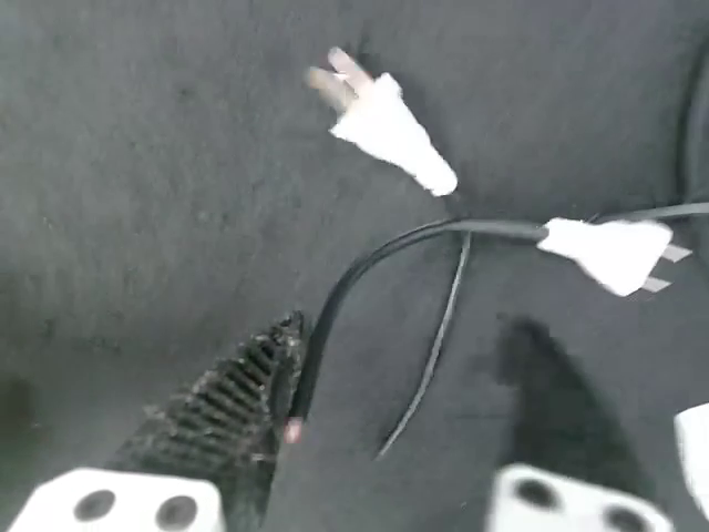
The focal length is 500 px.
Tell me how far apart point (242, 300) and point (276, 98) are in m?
0.078

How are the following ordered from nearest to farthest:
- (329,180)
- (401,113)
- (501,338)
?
(401,113) < (329,180) < (501,338)

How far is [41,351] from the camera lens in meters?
0.207

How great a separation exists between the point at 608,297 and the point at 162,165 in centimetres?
17.0

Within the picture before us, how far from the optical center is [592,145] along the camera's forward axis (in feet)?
0.549

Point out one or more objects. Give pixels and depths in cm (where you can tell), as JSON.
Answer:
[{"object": "plugs", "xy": [390, 126], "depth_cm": 14.7}, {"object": "cable", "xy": [366, 267]}]

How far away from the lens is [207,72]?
6.28 inches

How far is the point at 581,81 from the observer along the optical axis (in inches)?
6.25

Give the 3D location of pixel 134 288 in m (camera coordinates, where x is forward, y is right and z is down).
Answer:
(0.194, -0.082, 0.011)

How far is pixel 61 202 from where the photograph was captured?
179 mm

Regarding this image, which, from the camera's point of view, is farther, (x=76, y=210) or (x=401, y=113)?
(x=76, y=210)

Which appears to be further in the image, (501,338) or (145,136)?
(501,338)

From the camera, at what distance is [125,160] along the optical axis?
0.172m

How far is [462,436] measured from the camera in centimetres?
22.3

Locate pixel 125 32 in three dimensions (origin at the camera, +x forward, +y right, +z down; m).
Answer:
(0.155, -0.068, -0.069)

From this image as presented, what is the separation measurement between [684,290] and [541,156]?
0.080 metres

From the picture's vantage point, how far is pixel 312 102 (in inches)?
6.41

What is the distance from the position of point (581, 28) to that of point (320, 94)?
0.267 feet
